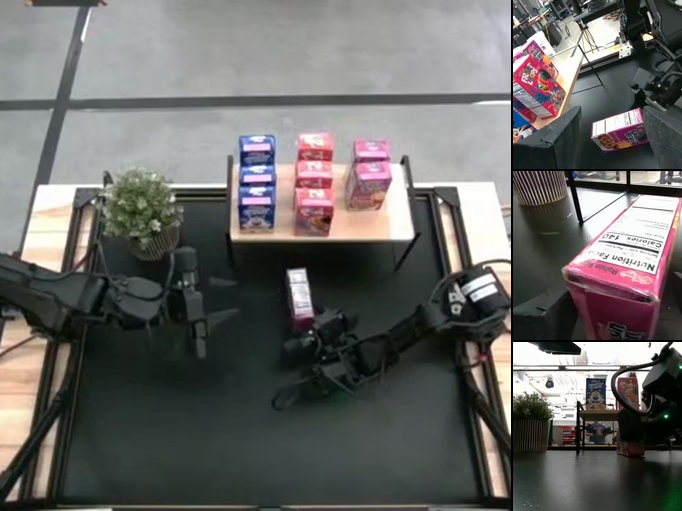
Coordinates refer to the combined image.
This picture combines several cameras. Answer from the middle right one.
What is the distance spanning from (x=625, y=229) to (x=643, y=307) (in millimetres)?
51

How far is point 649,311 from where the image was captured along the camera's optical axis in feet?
0.199

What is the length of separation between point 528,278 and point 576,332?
95 millimetres

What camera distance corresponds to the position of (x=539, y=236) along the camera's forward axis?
0.893 ft

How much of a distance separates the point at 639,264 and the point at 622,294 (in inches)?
0.64

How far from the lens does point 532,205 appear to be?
0.411 meters

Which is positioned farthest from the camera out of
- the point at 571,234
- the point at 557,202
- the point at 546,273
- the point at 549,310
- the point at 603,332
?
the point at 557,202

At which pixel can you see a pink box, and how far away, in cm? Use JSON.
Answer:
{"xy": [628, 260], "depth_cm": 7.2}

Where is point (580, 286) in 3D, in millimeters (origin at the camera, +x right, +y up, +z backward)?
(-7, -14, -71)

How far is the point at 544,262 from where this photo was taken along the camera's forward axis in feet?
0.689

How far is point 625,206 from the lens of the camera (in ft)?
1.089

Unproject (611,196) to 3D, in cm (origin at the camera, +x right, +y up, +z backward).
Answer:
(3.7, 15.6, -40.4)

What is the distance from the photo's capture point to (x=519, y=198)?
15.51 inches

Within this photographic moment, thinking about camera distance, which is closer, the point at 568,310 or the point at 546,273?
the point at 568,310

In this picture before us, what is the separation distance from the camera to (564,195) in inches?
16.20

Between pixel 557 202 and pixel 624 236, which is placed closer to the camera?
pixel 624 236

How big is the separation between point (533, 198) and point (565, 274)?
0.362 m

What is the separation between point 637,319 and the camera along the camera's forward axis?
6.7cm
